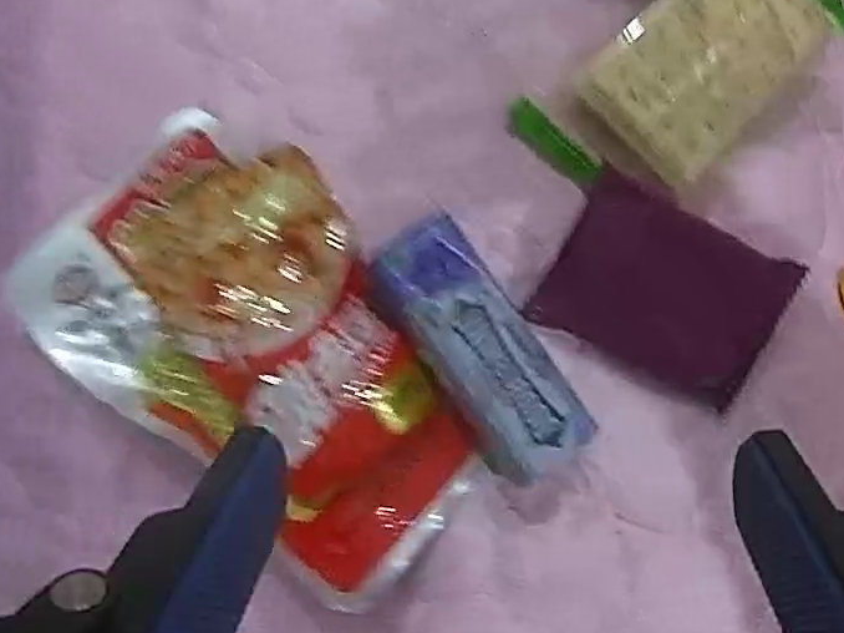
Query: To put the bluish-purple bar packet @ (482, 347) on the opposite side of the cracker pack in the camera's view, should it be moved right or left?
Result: right
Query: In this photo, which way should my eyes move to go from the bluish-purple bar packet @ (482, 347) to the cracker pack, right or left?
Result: right
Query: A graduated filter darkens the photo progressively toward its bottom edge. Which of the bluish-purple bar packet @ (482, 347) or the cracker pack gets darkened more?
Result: the bluish-purple bar packet
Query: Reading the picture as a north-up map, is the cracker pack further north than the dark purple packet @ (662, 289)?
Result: yes
